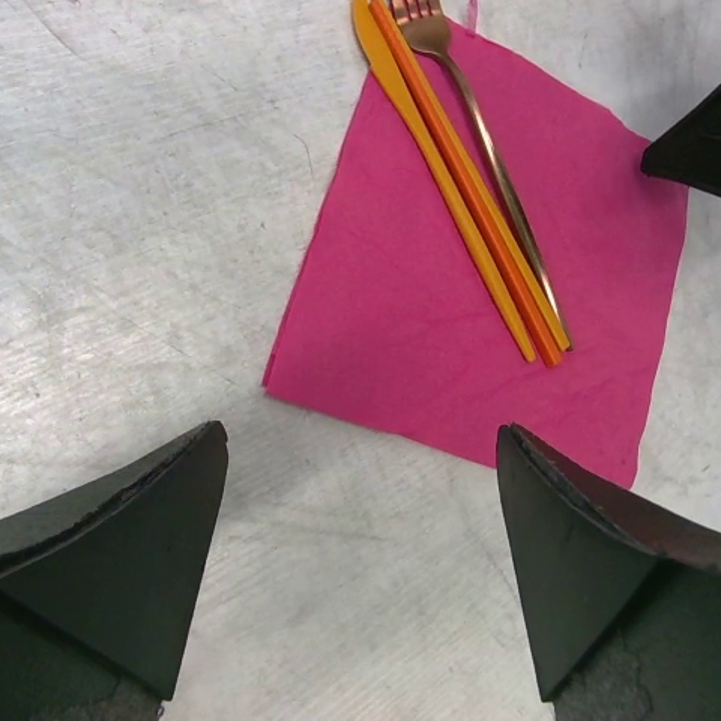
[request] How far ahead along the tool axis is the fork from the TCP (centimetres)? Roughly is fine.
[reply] 21 centimetres.
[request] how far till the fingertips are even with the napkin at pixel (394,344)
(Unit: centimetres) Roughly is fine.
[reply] 9 centimetres.
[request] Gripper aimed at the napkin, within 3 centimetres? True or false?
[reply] False.
